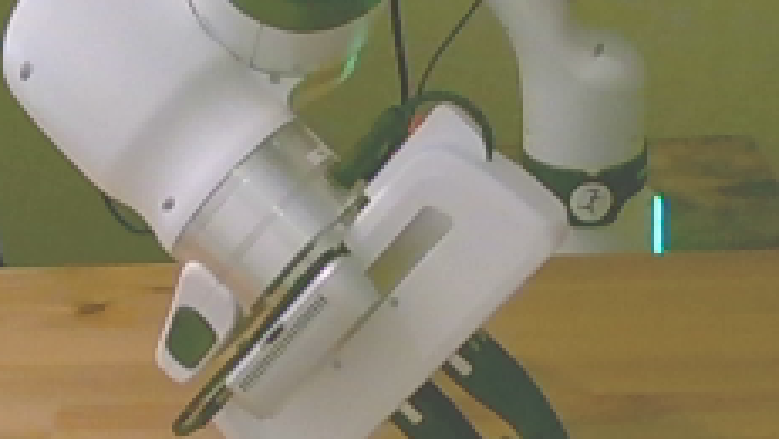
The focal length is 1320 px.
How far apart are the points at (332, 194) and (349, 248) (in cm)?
2.5
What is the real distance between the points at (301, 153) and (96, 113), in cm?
9.1
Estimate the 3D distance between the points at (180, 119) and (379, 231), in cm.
9.9
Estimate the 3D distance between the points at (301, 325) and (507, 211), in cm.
11.8
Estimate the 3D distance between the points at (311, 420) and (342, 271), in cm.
8.0
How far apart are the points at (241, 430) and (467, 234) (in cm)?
15.8
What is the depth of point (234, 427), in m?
0.645
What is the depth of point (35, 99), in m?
0.589
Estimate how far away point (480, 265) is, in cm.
57.3
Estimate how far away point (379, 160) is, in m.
0.585
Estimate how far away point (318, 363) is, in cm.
62.0
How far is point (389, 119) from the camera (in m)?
0.573
